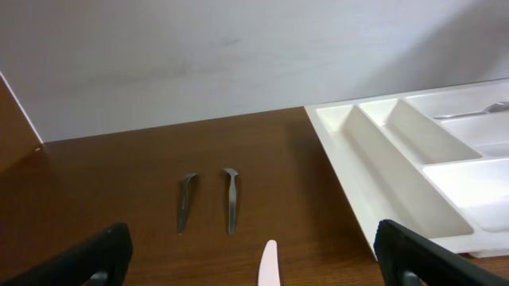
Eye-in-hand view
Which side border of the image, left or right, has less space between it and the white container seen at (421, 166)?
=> right
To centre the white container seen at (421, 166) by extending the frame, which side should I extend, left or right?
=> right
